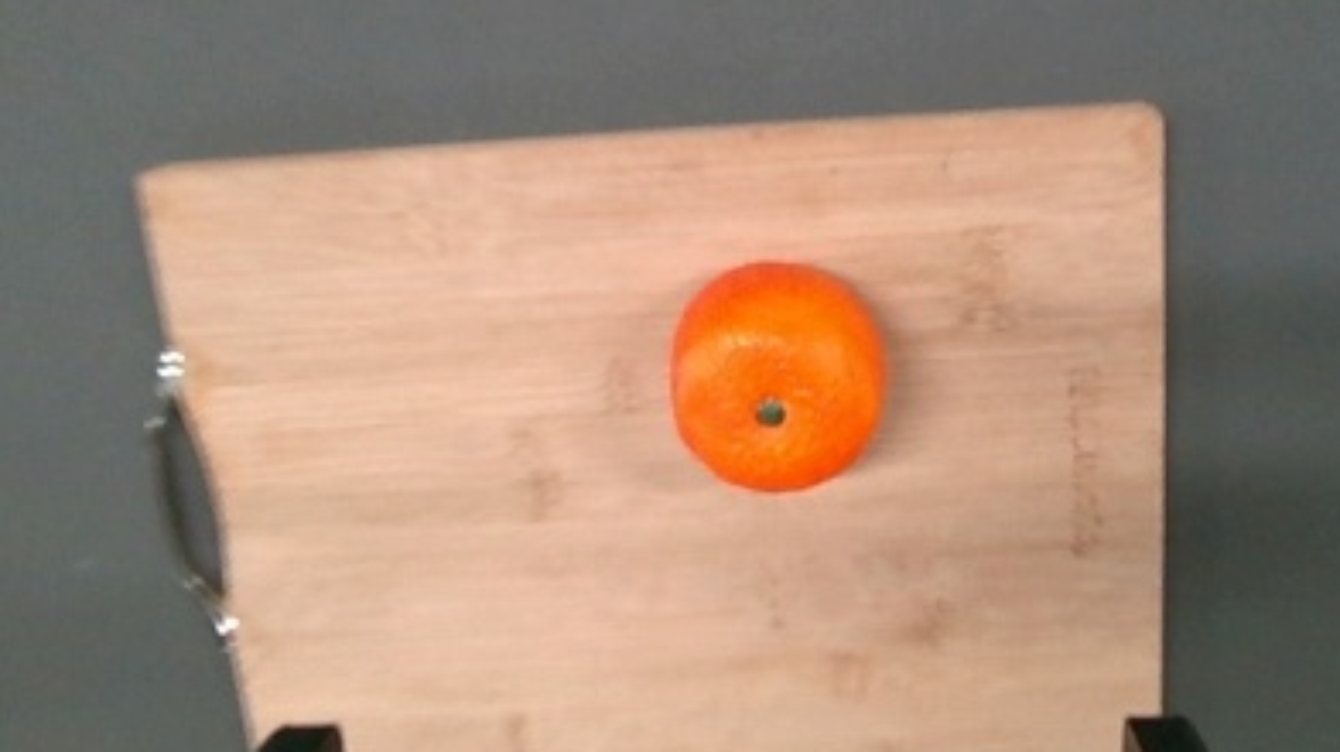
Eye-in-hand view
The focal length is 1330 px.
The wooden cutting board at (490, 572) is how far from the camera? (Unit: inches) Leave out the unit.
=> 18.2
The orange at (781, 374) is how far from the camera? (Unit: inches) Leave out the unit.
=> 15.3
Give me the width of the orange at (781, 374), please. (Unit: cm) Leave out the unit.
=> 6.4
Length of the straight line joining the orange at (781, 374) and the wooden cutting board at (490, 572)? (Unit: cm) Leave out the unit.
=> 14.7
